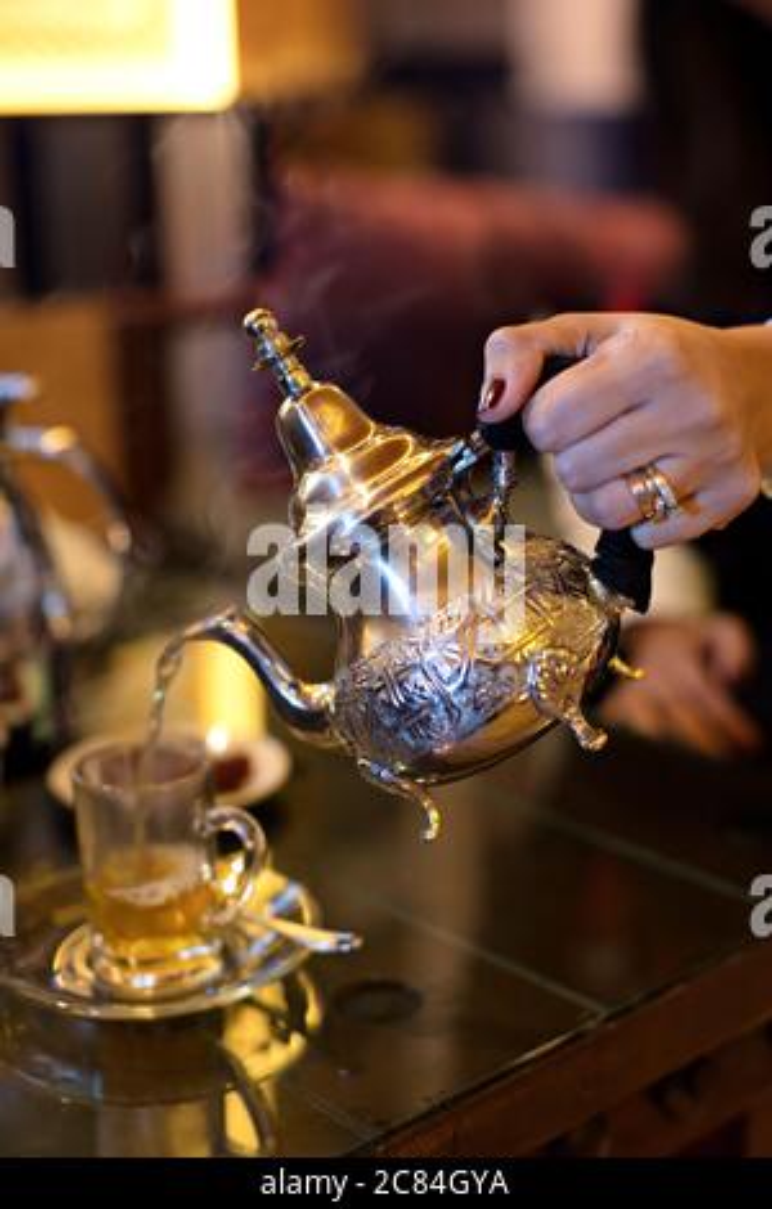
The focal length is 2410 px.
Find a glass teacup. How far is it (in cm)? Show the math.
Pixel: (158, 865)
Edges: (150, 749), (168, 994)
Apparent size = √((168 - 150)² + (994 - 749)²) = 246 px
Physical size ≈ 10.7 cm
Distance = focal length · physical size / apparent size = 2410 · 10.7 / 246 = 104.8 cm
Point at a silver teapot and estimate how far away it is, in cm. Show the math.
Pixel: (441, 636)
Edges: (245, 322), (528, 739)
Apparent size = √((528 - 245)² + (739 - 322)²) = 504 px
Physical size ≈ 18.9 cm
Distance = focal length · physical size / apparent size = 2410 · 18.9 / 504 = 90.4 cm
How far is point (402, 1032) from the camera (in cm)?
100.1
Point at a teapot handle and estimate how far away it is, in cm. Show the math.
Pixel: (611, 544)
Edges: (518, 415), (647, 608)
Apparent size = √((647 - 518)² + (608 - 415)²) = 232 px
Physical size ≈ 8.8 cm
Distance = focal length · physical size / apparent size = 2410 · 8.8 / 232 = 91.4 cm
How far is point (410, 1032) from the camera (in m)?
1.002
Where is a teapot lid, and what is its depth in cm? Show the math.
Pixel: (348, 448)
Edges: (245, 327), (413, 502)
Apparent size = √((413 - 245)² + (502 - 327)²) = 243 px
Physical size ≈ 9.0 cm
Distance = focal length · physical size / apparent size = 2410 · 9.0 / 243 = 89.3 cm
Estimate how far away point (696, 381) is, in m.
0.885
